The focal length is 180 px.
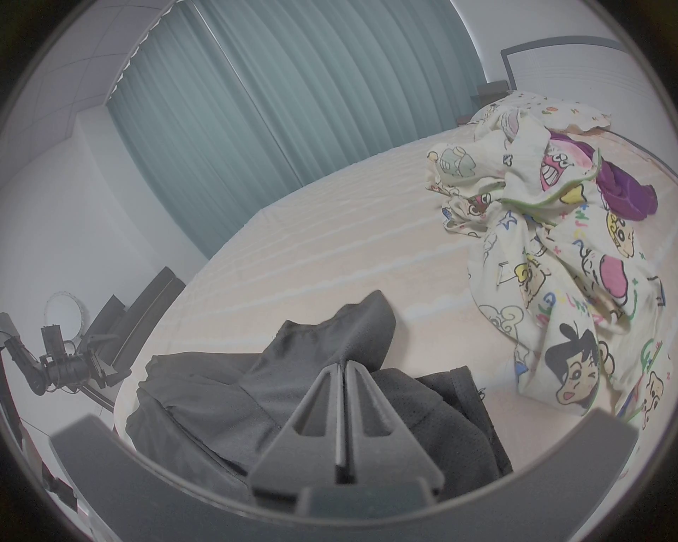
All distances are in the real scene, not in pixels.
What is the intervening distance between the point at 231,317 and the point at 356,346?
289mm

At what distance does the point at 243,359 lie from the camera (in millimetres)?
198

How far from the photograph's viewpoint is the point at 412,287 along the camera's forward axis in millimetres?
187

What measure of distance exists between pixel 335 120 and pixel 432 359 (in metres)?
1.524

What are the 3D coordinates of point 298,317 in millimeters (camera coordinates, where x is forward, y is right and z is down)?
(232, -53, 61)

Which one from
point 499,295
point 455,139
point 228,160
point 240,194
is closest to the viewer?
point 499,295

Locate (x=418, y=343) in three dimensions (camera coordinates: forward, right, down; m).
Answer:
(0.141, 0.068, 0.061)

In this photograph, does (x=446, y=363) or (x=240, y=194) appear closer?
(x=446, y=363)

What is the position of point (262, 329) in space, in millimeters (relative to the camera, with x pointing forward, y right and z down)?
(246, -111, 84)

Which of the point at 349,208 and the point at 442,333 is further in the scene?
the point at 349,208

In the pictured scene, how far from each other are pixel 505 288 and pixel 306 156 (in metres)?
1.544

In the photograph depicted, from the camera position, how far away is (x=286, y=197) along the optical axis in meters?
1.174

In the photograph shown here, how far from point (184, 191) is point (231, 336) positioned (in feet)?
7.199

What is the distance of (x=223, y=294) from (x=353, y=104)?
1.432 metres

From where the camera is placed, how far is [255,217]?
1153mm

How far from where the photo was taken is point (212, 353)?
9.63 inches

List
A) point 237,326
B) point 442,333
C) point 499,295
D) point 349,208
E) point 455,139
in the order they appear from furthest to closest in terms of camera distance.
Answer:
point 455,139 → point 349,208 → point 237,326 → point 442,333 → point 499,295

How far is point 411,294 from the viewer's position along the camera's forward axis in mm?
181

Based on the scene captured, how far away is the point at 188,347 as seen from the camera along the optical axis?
0.996 feet

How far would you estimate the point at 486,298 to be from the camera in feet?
0.403

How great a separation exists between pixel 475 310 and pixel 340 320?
12.5cm

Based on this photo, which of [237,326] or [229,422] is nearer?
[229,422]

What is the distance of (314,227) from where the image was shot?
0.447m
